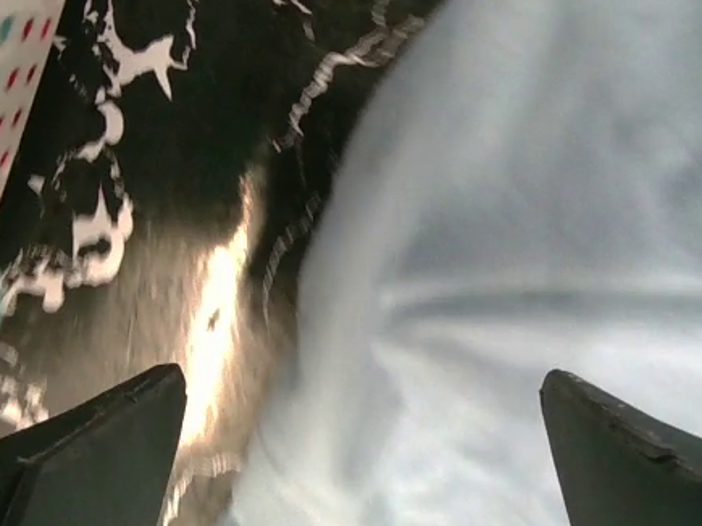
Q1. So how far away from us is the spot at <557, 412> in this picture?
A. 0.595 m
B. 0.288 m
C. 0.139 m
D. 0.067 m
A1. C. 0.139 m

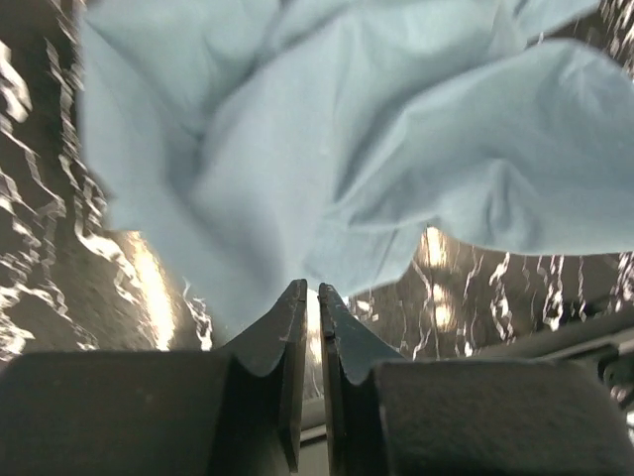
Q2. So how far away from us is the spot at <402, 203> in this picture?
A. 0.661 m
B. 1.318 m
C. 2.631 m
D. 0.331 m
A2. D. 0.331 m

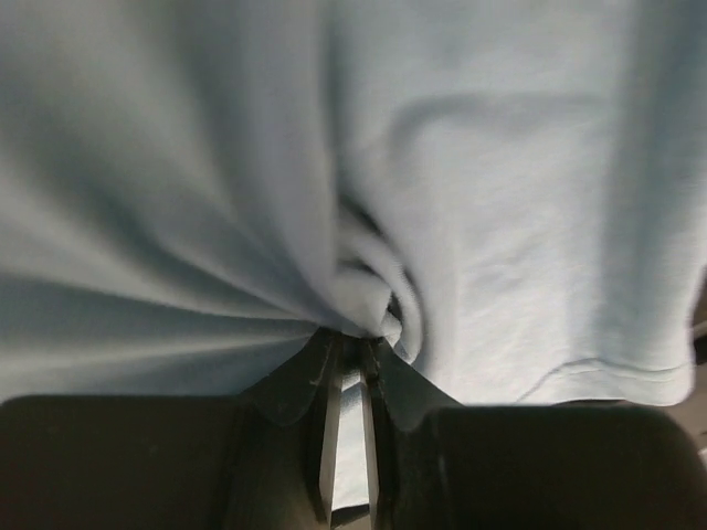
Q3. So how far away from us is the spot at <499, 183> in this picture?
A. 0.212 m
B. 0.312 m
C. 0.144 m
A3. C. 0.144 m

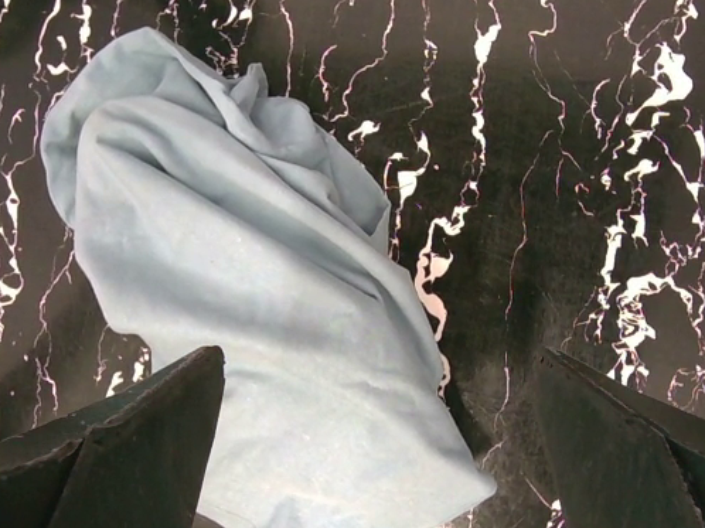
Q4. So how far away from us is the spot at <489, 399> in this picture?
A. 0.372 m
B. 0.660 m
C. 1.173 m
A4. A. 0.372 m

